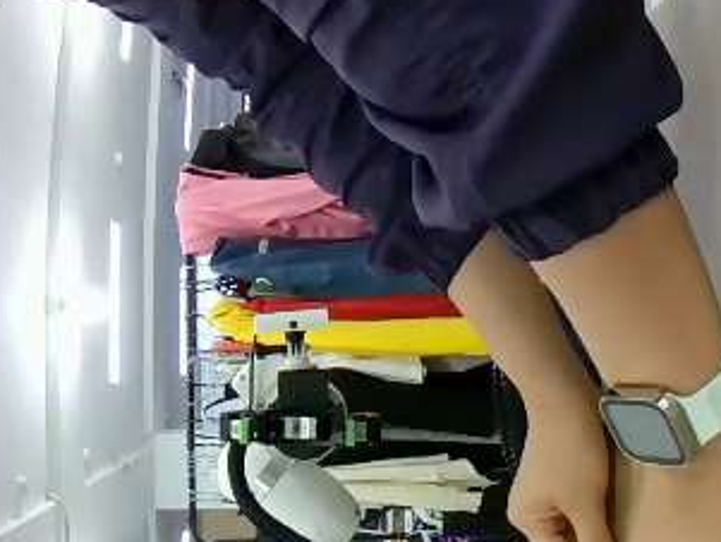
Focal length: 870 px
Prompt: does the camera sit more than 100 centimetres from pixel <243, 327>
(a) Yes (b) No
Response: (a)

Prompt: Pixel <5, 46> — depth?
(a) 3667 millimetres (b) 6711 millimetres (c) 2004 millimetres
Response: (a)

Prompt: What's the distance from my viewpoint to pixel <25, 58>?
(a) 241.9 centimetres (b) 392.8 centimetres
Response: (b)

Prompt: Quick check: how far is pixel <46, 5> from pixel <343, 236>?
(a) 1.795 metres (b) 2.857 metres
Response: (b)

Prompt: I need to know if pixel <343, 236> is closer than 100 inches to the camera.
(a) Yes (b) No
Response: (a)

